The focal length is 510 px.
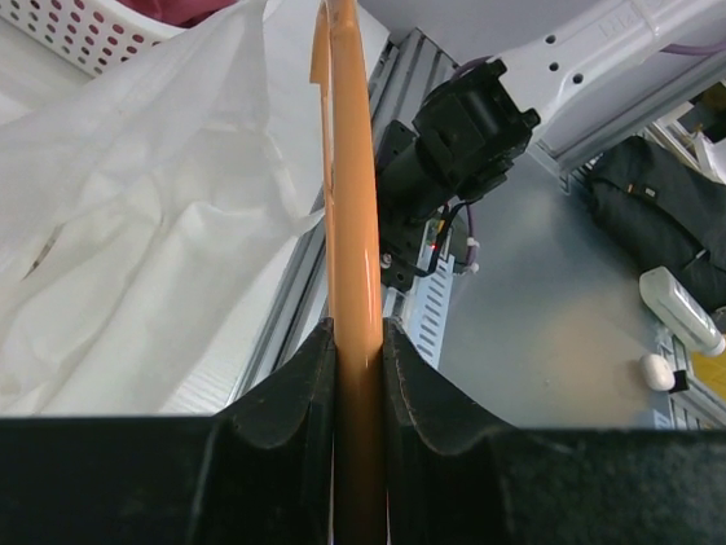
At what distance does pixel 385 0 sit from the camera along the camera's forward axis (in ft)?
2.101

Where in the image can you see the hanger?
(352,176)

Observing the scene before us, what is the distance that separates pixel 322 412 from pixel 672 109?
74.6cm

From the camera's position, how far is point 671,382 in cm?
63.5

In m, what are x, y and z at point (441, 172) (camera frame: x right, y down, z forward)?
(0.067, -0.085, 0.430)

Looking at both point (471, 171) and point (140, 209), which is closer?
point (140, 209)

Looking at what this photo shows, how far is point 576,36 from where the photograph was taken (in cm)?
36.4

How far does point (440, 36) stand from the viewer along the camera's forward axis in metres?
0.684

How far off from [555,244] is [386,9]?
37.4 centimetres

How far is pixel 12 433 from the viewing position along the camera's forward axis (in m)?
0.033

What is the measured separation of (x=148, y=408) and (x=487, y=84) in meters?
0.321

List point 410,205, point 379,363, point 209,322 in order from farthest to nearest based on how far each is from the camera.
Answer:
1. point 410,205
2. point 209,322
3. point 379,363

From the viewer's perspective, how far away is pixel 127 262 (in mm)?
283

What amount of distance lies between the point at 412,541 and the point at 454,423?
18 millimetres

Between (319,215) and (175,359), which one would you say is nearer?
(175,359)

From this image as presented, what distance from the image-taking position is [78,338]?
260 mm

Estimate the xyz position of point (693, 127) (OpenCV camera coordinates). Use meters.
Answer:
(0.795, -0.349, 1.213)

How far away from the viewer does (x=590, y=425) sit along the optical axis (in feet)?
1.756
